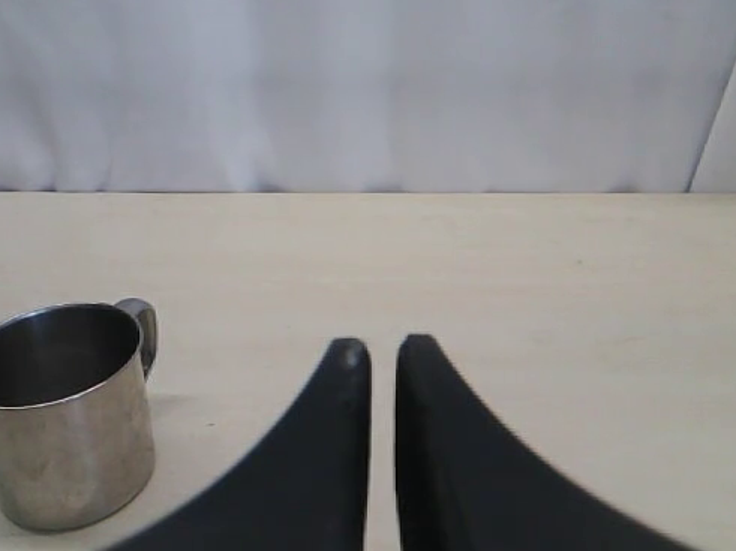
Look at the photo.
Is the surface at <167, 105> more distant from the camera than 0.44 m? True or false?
True
